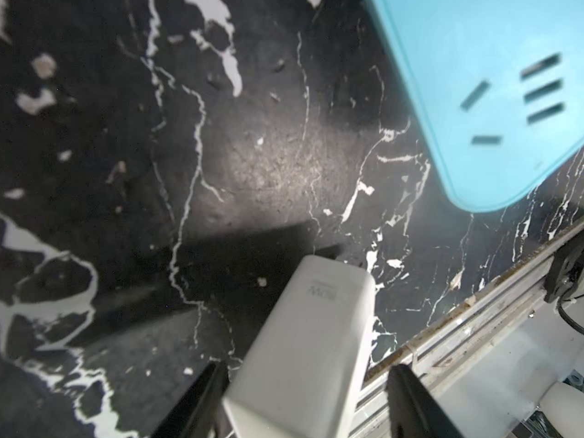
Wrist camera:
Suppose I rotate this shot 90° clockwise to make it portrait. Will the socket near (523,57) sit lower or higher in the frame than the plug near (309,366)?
lower
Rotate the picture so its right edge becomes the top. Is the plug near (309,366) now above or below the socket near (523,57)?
below
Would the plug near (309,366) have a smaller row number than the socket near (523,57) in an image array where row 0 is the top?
no
